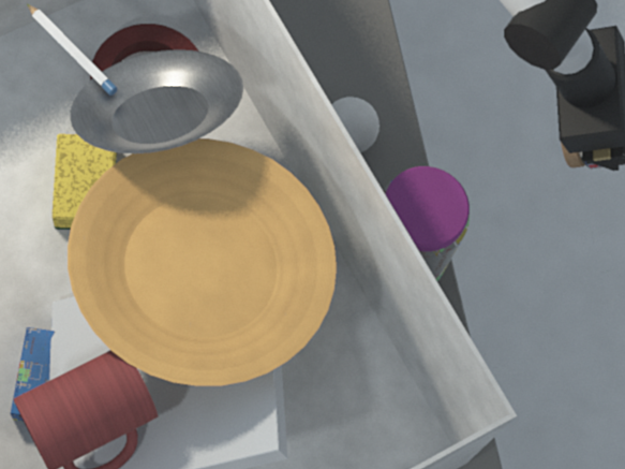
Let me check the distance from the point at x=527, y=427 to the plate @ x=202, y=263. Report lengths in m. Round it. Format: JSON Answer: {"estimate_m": 0.9}
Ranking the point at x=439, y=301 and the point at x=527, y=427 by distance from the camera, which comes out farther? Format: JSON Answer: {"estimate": "point at x=527, y=427"}
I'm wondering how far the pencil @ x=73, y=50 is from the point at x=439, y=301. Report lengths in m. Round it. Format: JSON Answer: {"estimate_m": 0.4}
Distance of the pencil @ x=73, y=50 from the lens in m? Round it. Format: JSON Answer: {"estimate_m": 1.4}
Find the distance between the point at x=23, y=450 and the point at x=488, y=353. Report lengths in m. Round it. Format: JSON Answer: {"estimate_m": 0.9}
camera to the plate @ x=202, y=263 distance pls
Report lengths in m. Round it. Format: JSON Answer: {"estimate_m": 1.3}
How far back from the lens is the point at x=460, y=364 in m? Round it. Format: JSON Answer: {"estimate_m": 1.3}
